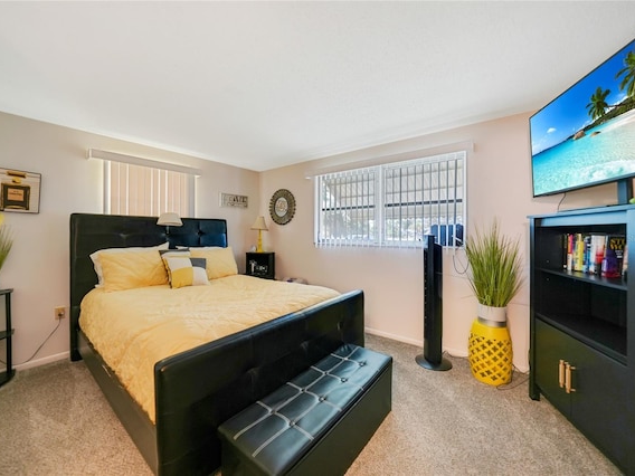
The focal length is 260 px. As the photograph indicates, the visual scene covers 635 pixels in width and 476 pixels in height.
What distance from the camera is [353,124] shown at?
2.66 m

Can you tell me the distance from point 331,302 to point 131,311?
138 centimetres

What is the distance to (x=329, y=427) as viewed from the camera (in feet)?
3.86

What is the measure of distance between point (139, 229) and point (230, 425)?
2513mm

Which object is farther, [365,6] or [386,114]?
[386,114]

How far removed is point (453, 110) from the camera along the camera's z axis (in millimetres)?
2348

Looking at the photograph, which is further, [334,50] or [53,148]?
[53,148]

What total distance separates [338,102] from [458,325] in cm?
240

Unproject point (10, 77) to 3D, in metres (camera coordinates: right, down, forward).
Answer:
(-2.16, -1.13, 1.74)

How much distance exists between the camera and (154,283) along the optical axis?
8.23 ft

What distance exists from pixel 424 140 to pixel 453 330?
6.51 ft

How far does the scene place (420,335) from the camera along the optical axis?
284cm

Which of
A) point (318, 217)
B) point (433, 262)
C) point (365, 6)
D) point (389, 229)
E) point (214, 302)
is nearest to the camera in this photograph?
point (365, 6)

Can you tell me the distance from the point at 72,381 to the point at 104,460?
3.73 feet

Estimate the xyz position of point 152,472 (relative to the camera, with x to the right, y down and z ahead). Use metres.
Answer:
(-0.83, 1.18, 1.27)

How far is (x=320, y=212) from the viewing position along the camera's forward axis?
3643 millimetres

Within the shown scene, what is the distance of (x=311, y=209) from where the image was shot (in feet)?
12.2

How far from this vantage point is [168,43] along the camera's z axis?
1.47 meters

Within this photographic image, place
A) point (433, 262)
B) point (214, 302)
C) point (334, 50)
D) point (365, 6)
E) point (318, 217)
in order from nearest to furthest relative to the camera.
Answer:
1. point (365, 6)
2. point (334, 50)
3. point (214, 302)
4. point (433, 262)
5. point (318, 217)

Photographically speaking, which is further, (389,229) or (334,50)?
(389,229)

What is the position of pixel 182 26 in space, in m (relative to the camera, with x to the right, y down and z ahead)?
(-0.72, -1.13, 1.35)

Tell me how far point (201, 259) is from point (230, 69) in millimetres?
1824

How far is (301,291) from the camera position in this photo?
228 cm
